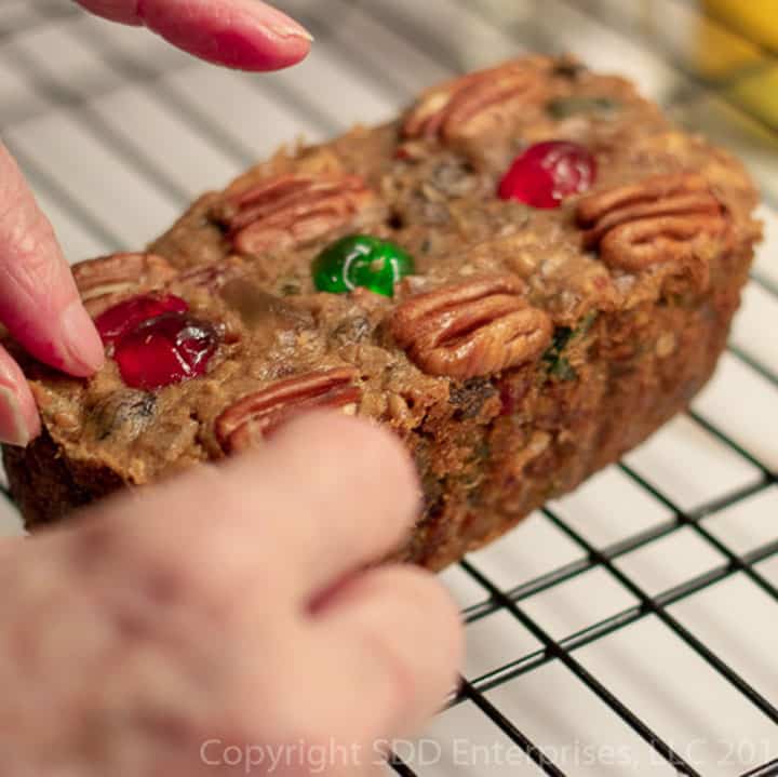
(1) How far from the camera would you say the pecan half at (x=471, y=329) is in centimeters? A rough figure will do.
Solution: Seen from the camera, the pecan half at (x=471, y=329) lies at a depth of 39 centimetres.
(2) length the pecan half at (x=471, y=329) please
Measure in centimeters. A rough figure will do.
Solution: In the real world, the longest dimension of the pecan half at (x=471, y=329) is about 3 centimetres.
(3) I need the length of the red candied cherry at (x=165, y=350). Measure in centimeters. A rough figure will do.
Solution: The estimated length of the red candied cherry at (x=165, y=350) is 2 centimetres.
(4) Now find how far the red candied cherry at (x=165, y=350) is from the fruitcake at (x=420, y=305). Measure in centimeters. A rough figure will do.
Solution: The actual distance between the fruitcake at (x=420, y=305) and the red candied cherry at (x=165, y=350) is close to 5 centimetres.
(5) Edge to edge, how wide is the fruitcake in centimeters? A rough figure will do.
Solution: Measured across, the fruitcake comes to 8 centimetres.
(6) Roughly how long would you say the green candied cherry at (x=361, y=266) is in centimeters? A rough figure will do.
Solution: The actual length of the green candied cherry at (x=361, y=266) is close to 2 centimetres.
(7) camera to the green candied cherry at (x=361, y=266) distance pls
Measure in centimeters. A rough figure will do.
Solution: Measured from the camera, the green candied cherry at (x=361, y=266) is 41 centimetres away.
